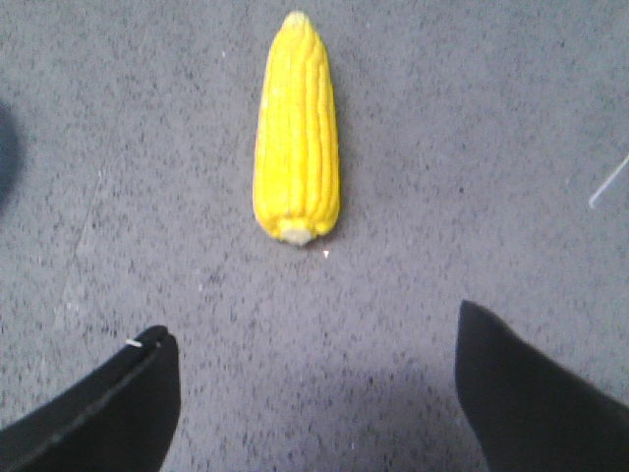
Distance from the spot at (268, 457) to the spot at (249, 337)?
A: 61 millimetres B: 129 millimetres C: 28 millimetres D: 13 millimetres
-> A
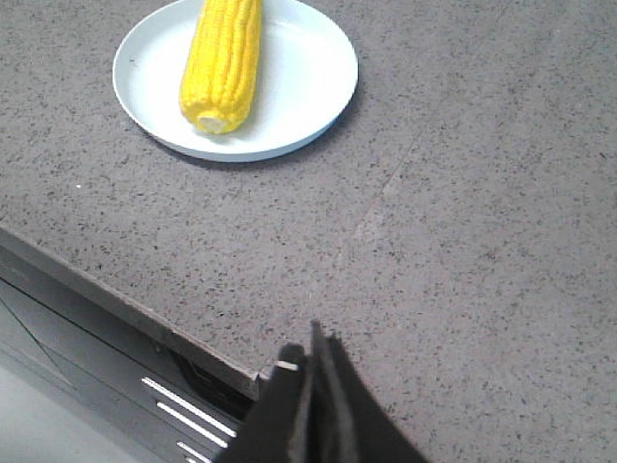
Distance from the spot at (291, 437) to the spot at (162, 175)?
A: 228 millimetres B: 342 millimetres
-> B
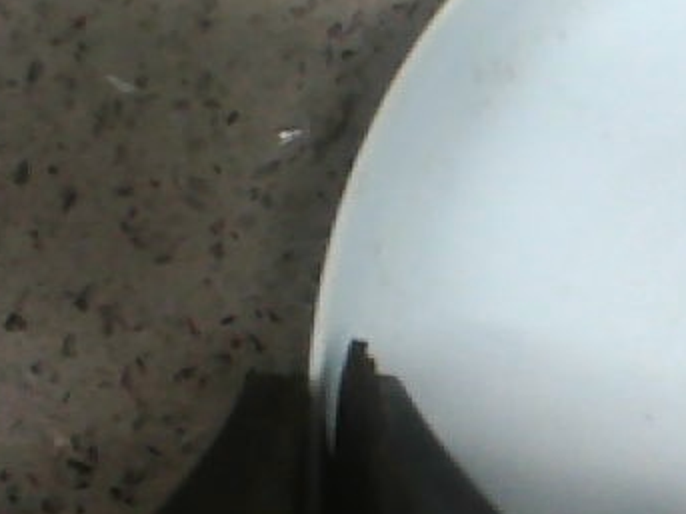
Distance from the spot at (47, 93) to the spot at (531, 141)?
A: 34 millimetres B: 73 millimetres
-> B
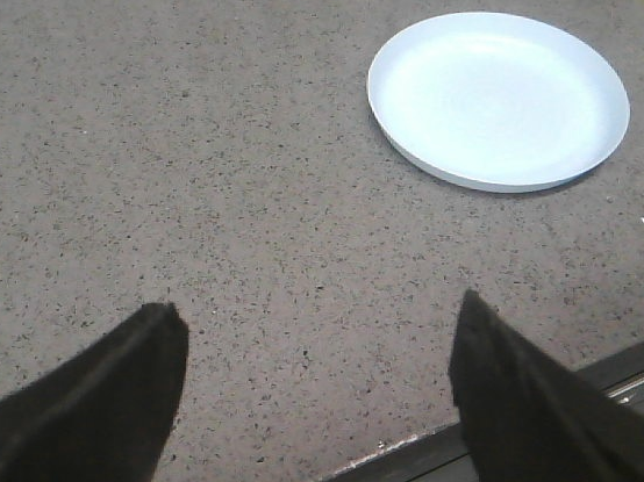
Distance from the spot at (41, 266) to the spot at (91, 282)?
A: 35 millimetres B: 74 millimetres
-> A
